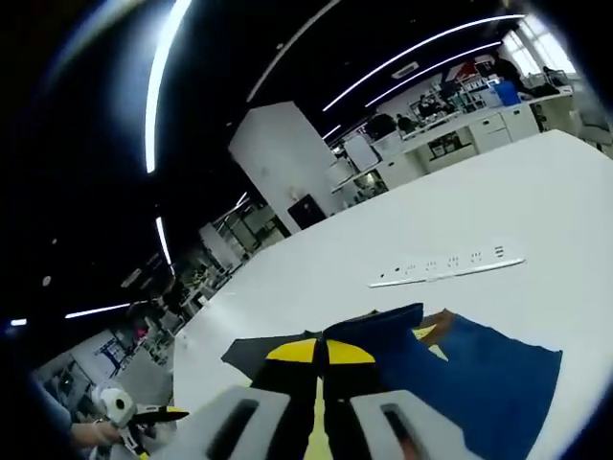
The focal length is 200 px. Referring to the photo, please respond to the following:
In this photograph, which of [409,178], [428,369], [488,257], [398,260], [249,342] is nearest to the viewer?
[428,369]

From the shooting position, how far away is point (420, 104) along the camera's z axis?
12.748 ft

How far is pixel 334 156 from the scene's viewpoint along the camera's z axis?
3163 millimetres

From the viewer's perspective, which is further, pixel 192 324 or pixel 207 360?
pixel 192 324

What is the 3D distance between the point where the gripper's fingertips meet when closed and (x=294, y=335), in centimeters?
30.8

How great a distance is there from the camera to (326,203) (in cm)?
277.8

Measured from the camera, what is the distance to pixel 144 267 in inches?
163.42

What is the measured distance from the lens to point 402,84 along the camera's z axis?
394.4 centimetres

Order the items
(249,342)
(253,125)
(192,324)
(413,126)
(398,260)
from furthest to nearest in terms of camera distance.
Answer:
(413,126) → (253,125) → (192,324) → (249,342) → (398,260)

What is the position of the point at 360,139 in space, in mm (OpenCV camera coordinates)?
(486, -1168, 2014)

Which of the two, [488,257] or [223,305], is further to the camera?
[223,305]

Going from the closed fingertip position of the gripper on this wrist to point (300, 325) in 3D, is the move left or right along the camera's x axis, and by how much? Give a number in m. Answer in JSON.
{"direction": "left", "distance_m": 0.048}

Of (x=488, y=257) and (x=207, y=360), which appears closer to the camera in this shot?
(x=488, y=257)

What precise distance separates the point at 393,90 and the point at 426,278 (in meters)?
6.170

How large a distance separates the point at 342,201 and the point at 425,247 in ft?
8.640

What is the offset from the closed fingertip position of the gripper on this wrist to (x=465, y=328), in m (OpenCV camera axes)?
(0.159, 0.042, 0.044)

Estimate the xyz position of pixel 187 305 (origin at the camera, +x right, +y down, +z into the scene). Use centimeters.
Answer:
(-334.9, 158.3, 427.3)

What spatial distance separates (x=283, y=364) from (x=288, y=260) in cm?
84.4

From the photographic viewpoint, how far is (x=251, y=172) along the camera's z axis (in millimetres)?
3145

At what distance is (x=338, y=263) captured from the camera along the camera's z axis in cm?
56.0

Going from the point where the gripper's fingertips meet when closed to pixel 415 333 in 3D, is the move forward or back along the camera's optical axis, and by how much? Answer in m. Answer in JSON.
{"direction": "forward", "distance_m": 0.092}

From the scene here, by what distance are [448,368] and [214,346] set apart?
72.1 centimetres

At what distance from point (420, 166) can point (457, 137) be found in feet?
7.505

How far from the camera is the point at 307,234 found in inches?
43.63

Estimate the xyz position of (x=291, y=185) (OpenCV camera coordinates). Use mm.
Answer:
(-360, -826, 2766)

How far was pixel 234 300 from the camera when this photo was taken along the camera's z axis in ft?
3.127

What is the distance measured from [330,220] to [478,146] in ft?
5.810
